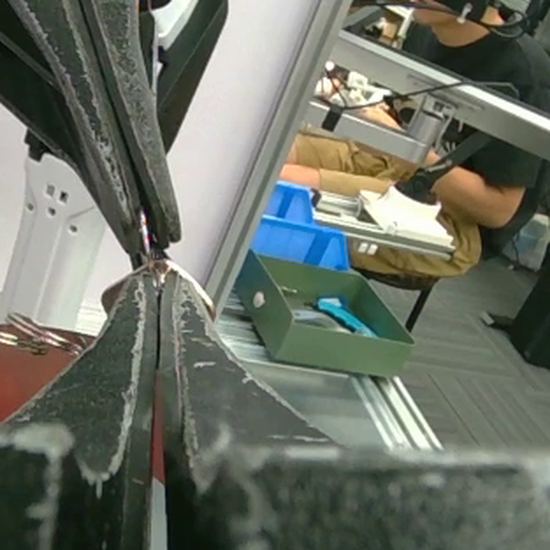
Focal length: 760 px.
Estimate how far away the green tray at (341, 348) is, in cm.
105.5
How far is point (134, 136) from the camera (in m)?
0.156
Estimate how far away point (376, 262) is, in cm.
154.3
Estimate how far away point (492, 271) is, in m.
3.918
